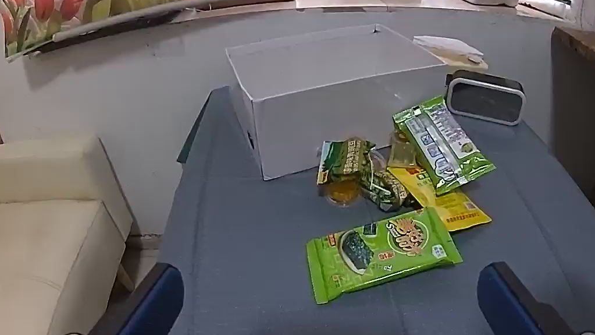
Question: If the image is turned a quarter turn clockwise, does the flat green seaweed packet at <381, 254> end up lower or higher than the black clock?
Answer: higher

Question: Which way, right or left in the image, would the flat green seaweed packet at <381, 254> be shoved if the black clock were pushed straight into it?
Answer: left

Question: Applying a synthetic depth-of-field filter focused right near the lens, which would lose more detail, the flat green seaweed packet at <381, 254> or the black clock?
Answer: the black clock

